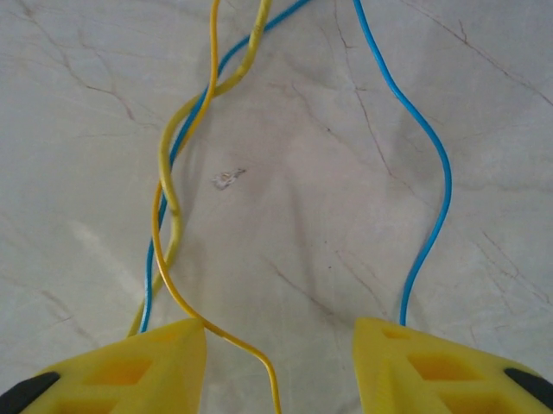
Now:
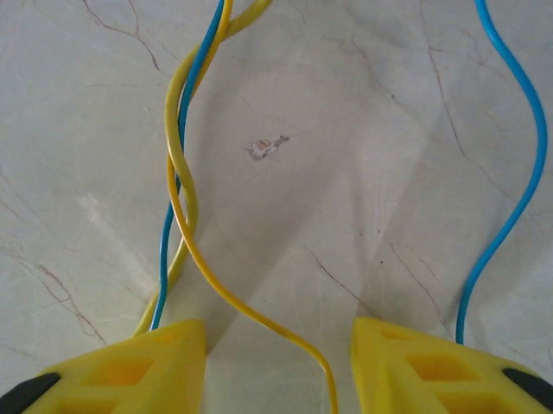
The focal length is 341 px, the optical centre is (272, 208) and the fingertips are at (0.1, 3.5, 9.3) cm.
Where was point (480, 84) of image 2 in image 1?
[399, 115]
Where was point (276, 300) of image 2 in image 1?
[244, 304]
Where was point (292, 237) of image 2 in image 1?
[254, 251]
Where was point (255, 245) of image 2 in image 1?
[223, 259]
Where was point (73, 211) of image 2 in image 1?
[68, 243]
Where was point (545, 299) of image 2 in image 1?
[465, 287]
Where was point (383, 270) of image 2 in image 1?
[331, 274]
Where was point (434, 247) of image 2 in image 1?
[372, 251]
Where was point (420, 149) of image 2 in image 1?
[354, 171]
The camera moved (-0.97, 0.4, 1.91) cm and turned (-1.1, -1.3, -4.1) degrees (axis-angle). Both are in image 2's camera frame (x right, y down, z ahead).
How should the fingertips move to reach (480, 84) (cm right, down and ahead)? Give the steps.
Same point in image 1: (399, 115)
Lens distortion: small
Corrected for the turn = (399, 115) rotated by (1.1, 1.3, 4.1) degrees = (415, 117)
Disparity in x = 415 - 480 = -65 px
Pixels from centre = 415 - 272 = 143 px
Depth = (focal length * move right - pixels from centre * move ahead) / disparity = (341 * (-0.97) - 143 * 1.91) / (-65) = (-330.77 - 273.13) / (-65) = -603.9 / (-65) = 9.3 cm
Right of the camera = (x - centre x) * depth / focal length = (480 - 272) * 9.3 / 341 = 5.7 cm
Down from the camera = (y - centre y) * depth / focal length = (84 - 208) * 9.3 / 341 = -3.4 cm
Offset = (right, down, depth) - fingertips = (5.7, -3.4, 9.3) - (0.1, 3.5, 9.3) = (5.6, -6.9, 0.0) cm
Would the fingertips close on that exact spot? no
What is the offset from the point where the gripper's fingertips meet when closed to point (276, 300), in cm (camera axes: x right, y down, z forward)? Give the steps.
Same point in image 1: (244, 304)
Lens distortion: small
Corrected for the turn = (244, 304) rotated by (1.1, 1.3, 4.1) degrees = (245, 295)
Disparity in x = 245 - 276 = -31 px
Pixels from centre = 245 - 272 = -27 px
Depth = (focal length * move right - pixels from centre * move ahead) / disparity = (341 * (-0.97) - (-27) * 1.91) / (-31) = (-330.77 - (-51.57)) / (-31) = -279.2 / (-31) = 9.0 cm
Right of the camera = (x - centre x) * depth / focal length = (276 - 272) * 9.0 / 341 = 0.1 cm
Down from the camera = (y - centre y) * depth / focal length = (300 - 208) * 9.0 / 341 = 2.4 cm
Offset = (right, down, depth) - fingertips = (0.1, 2.4, 9.0) - (0.1, 3.5, 9.3) = (0.0, -1.1, -0.3) cm
Would the fingertips close on that exact spot? maybe
